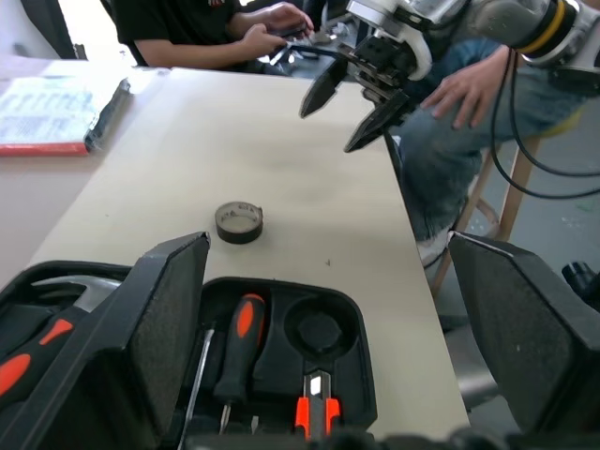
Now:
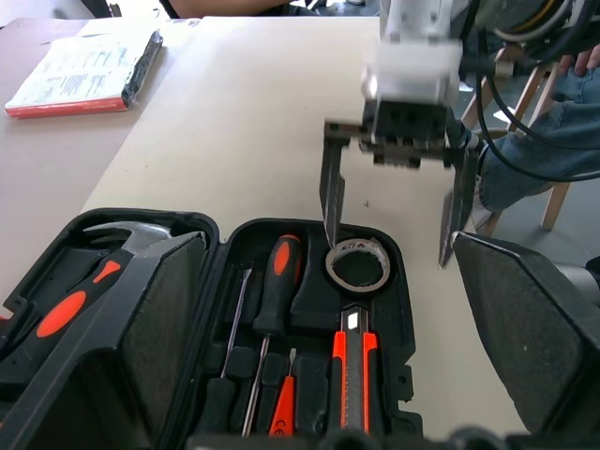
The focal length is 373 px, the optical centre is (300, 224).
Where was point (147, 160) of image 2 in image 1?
[107, 210]
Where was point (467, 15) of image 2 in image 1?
moved
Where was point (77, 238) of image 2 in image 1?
[24, 293]
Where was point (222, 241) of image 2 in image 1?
hidden
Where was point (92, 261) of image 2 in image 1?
[39, 319]
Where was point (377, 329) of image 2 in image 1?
[339, 395]
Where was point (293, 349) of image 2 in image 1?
[255, 417]
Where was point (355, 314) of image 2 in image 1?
[318, 379]
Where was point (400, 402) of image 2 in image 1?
out of view
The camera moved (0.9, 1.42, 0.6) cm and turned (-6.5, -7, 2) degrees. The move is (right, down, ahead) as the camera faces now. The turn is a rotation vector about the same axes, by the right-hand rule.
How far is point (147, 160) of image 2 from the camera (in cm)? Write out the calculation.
In image 1: (107, 210)
Lens distortion: small
With the camera's turn undone = (107, 210) rotated by (6.5, 7, -2) degrees = (159, 175)
Shift in y = 175 - 160 = 15 px
Pixels from centre = 175 - 224 = -49 px
Depth = (focal length * move down - pixels from centre * move ahead) / shift = (373 * 1.42 - (-49) * 0.6) / 15 = (529.66 - (-29.4)) / 15 = 559.06 / 15 = 37.3 cm
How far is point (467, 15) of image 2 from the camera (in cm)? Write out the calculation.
In image 1: it moved, so can't triangulate
Depth by eye ~ 20.9 cm
